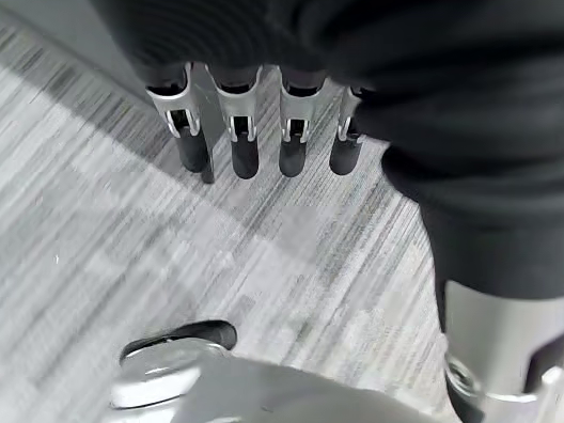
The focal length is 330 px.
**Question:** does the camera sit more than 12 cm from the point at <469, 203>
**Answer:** nope

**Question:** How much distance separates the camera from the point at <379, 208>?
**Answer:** 67.8 cm

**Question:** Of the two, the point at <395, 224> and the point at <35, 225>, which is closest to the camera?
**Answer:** the point at <35, 225>

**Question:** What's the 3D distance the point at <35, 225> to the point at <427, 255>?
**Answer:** 71.5 cm

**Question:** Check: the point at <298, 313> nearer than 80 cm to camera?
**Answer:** yep

